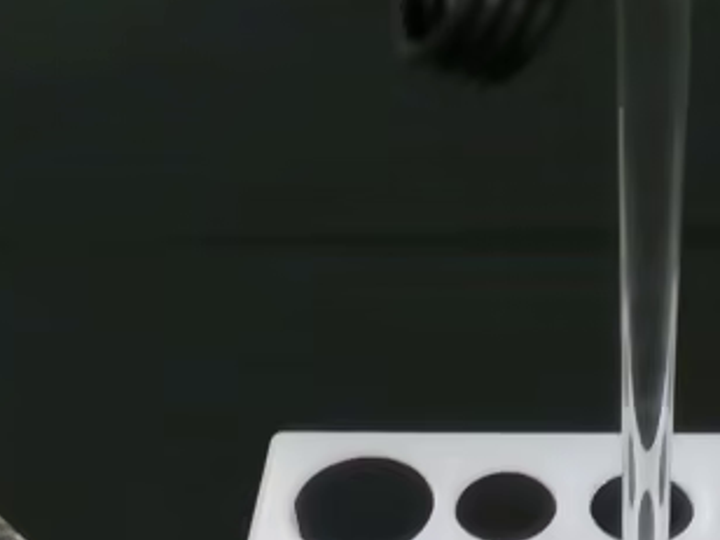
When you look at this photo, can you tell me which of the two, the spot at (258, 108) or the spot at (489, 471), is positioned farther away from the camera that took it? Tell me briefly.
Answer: The spot at (258, 108) is further.
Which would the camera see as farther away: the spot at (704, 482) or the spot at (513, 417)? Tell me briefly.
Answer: The farther one is the spot at (513, 417).
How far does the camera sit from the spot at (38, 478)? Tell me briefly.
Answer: 17.4in or so.
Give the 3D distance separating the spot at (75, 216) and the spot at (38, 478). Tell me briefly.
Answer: It's about 5.2in.
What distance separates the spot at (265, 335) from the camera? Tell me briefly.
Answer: Maybe 18.9in.
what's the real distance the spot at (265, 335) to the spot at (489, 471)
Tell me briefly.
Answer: Looks like 7.3in.
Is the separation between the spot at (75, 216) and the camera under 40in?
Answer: Yes
